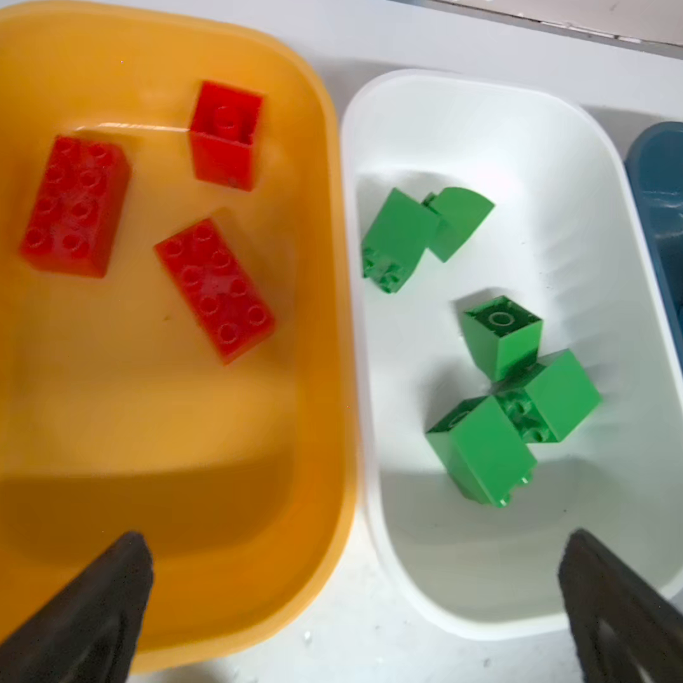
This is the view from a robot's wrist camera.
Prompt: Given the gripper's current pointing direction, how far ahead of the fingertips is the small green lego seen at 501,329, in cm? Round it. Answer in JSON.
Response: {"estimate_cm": 15}

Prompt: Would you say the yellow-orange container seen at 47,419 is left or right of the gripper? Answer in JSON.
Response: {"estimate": "left"}

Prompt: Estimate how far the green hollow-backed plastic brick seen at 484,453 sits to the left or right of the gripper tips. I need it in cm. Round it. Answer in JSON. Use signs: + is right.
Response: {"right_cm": 7}

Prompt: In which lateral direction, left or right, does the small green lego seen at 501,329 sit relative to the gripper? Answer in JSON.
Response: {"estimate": "right"}

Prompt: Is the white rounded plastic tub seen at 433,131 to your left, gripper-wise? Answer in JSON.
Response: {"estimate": false}

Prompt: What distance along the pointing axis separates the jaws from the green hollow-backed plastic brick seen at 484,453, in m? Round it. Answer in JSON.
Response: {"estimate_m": 0.09}

